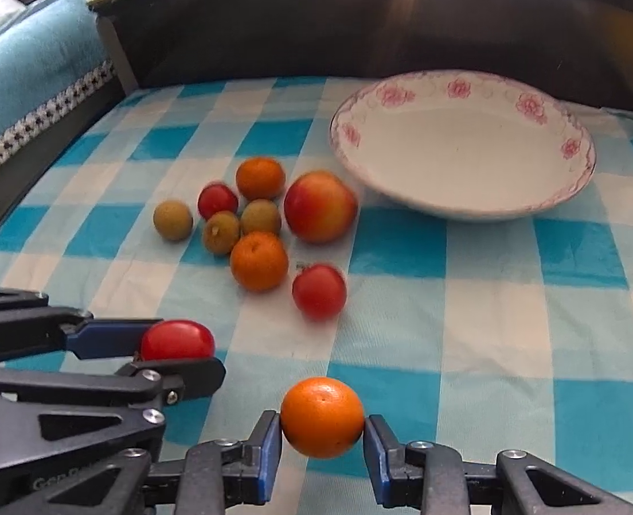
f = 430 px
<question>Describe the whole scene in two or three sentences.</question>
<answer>Several small round fruits, including orange, red and greenish-brown ones, sit in a cluster on a blue-and-white checked tablecloth beside an empty white dish with pink flowers. In the foreground, black gripper jaws hold an orange fruit, and another black gripper on the left holds a shiny red one. A dark surface is behind the table, with some blue fabric at the upper left.</answer>
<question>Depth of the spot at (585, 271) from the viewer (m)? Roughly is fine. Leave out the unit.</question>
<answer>0.21</answer>
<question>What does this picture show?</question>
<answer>It shows robotic grippers picking up small fruits from a table covered with a checked cloth, with an empty flower-patterned dish nearby.</answer>
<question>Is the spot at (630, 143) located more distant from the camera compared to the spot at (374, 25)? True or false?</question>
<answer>false</answer>
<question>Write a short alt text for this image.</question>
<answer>Two black grippers hold fruits over a checked tablecloth with more fruit and a floral dish.</answer>
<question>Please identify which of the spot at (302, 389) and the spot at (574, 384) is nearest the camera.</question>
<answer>spot at (302, 389)</answer>
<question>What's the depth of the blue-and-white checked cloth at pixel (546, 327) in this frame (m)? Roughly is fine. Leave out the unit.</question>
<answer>0.19</answer>
